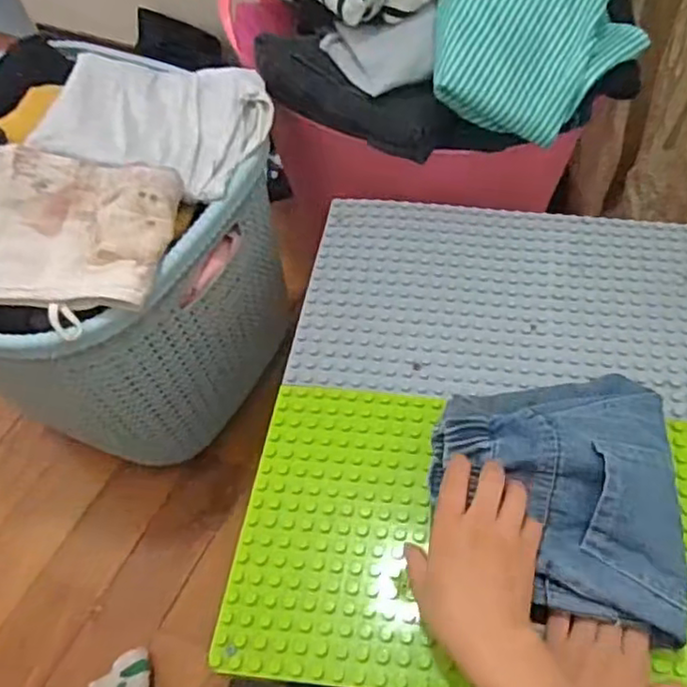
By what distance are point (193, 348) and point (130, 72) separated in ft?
1.008

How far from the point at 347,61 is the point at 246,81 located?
0.115 m

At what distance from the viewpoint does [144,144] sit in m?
0.712

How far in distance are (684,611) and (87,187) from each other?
63.9 cm

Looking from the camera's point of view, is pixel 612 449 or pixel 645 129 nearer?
pixel 612 449

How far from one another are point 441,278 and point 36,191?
0.393 metres

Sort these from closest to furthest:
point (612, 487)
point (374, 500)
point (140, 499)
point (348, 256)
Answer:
point (612, 487)
point (374, 500)
point (348, 256)
point (140, 499)

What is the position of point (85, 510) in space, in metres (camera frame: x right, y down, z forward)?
(-0.332, 0.226, 0.903)

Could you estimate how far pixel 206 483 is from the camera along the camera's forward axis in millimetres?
897

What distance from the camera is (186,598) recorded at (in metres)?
0.834

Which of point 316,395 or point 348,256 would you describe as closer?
point 316,395

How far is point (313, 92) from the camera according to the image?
0.730m

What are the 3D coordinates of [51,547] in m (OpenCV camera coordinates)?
(-0.369, 0.269, 0.886)

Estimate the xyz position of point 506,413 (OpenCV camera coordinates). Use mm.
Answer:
(144, 62, 540)

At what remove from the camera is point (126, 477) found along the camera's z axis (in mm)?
910

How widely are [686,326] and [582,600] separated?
0.316 meters

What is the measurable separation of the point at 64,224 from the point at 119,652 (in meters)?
0.512

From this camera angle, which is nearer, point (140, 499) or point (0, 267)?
point (0, 267)

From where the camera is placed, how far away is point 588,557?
0.453 m

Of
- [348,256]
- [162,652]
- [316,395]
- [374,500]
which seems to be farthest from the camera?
[162,652]

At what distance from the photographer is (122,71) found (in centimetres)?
76.3

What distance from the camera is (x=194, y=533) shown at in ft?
2.863

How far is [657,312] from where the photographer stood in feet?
2.043
